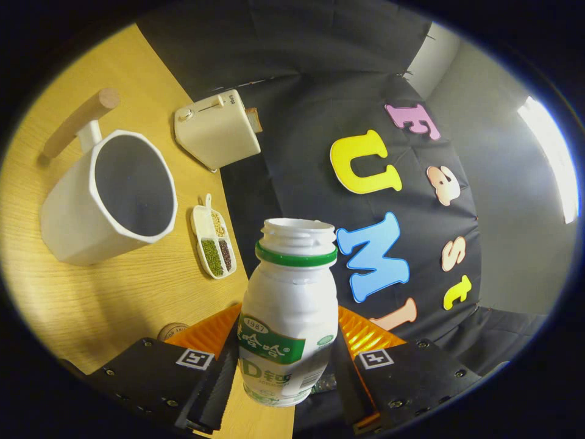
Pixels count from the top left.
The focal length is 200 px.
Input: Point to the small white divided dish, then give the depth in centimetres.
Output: column 213, row 242, 36.1 centimetres
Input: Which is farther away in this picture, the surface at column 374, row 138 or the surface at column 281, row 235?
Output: The surface at column 374, row 138, I'd say.
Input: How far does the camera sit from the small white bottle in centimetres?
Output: Estimated at 8.1 centimetres.
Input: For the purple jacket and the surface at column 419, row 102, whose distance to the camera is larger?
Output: No purple jacket in view, so I can't say.
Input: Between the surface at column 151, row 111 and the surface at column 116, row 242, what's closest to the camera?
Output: The surface at column 116, row 242 is nearer the lens.
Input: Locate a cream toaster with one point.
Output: column 216, row 129
